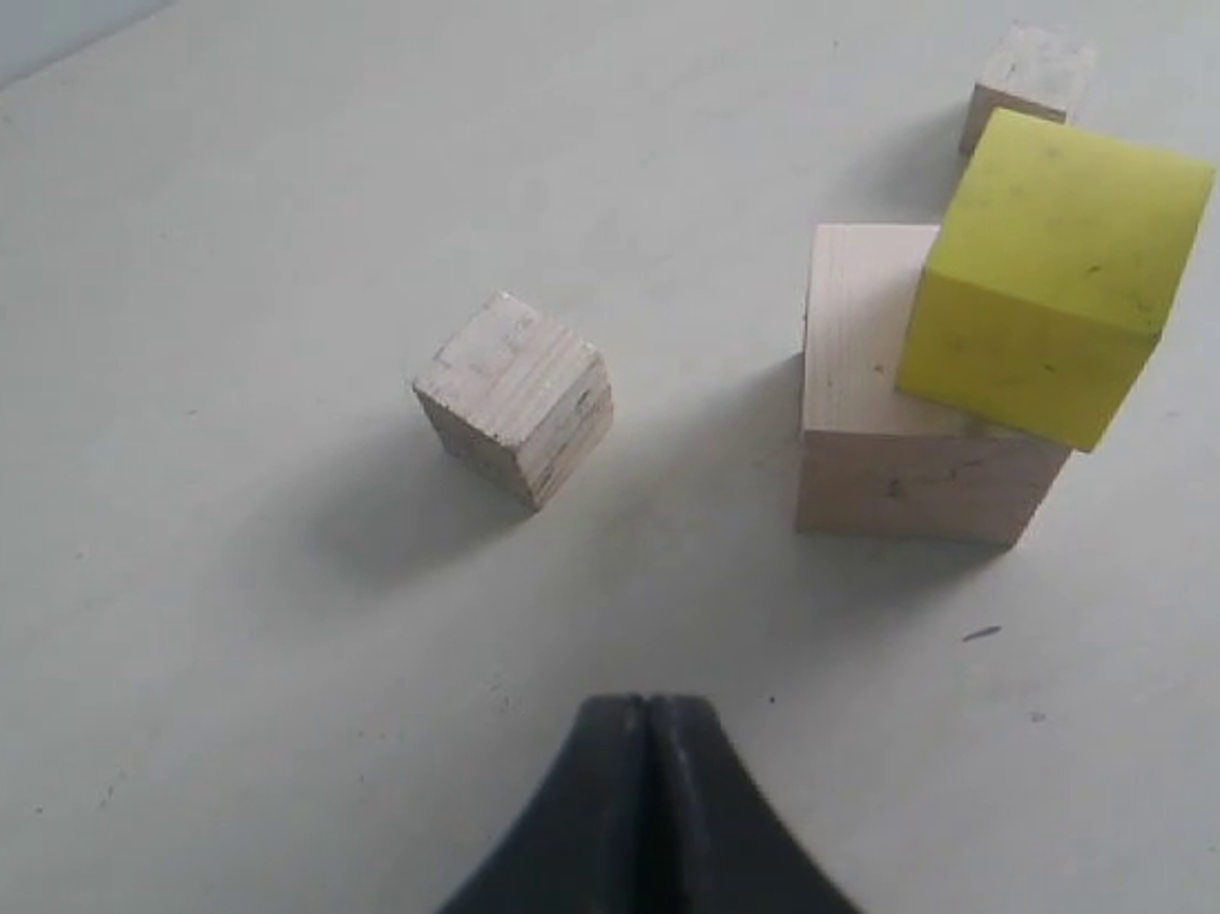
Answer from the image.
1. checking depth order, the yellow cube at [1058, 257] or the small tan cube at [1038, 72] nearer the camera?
the yellow cube
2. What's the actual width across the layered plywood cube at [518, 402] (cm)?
6.5 cm
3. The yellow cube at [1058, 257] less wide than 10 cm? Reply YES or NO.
YES
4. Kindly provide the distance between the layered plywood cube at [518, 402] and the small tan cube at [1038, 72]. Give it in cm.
24.8 cm
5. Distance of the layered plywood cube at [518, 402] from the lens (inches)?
15.0 in
